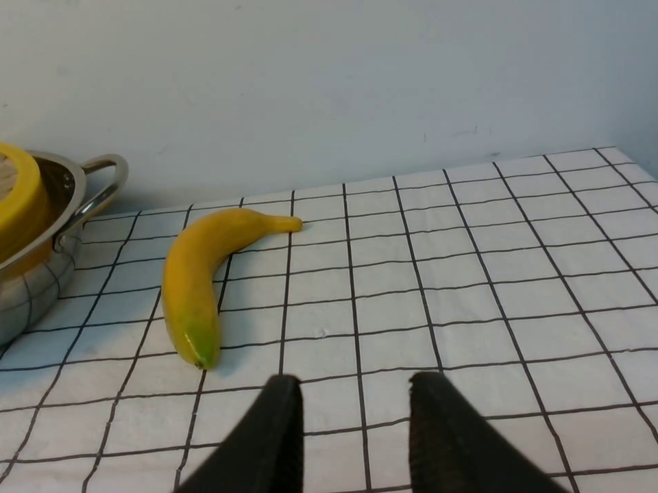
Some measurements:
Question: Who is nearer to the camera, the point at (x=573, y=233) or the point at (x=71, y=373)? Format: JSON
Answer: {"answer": "point at (x=71, y=373)"}

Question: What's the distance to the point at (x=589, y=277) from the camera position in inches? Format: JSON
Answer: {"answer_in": 16.6}

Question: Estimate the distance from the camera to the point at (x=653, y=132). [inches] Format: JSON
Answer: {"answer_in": 23.1}

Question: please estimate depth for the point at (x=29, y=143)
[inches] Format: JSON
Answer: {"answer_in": 22.2}

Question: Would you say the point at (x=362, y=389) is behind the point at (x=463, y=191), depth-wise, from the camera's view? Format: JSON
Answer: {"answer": false}

